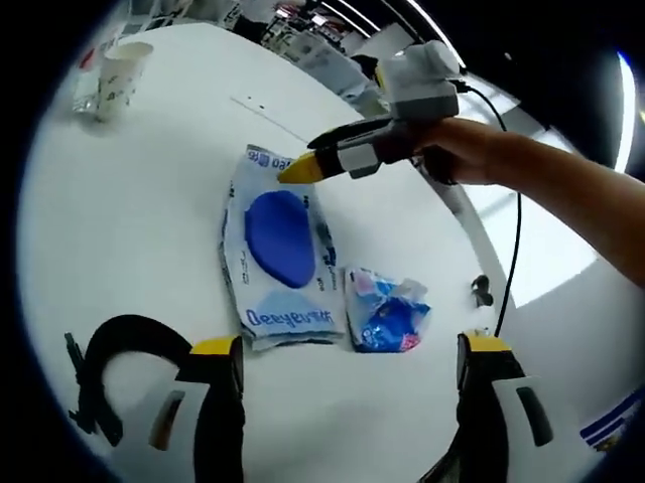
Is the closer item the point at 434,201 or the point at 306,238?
the point at 306,238

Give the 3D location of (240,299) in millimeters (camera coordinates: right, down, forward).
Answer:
(-76, 37, 140)

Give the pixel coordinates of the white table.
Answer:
(131, 200)

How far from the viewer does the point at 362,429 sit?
6.38 inches

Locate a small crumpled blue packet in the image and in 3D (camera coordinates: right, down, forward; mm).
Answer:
(387,310), at (54, 77, 254)

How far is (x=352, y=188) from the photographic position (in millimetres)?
382

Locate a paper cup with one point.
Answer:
[122, 70]

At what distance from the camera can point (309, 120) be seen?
40.6 centimetres

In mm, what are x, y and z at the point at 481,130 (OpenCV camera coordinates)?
(129, -111, 148)

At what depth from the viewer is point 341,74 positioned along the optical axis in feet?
3.57

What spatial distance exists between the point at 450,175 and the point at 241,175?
0.22 m

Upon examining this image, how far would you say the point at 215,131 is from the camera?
0.658 ft

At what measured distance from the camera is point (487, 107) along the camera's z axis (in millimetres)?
2294

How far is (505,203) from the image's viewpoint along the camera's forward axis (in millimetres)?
1912

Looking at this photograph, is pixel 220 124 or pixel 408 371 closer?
pixel 220 124

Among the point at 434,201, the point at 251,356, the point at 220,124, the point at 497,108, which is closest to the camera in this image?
the point at 251,356

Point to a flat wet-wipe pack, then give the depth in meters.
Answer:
(280, 249), 0.194 meters

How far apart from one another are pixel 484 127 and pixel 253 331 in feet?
0.86

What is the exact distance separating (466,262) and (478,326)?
0.39 metres

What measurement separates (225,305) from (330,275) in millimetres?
117

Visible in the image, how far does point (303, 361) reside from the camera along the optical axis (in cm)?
16.5
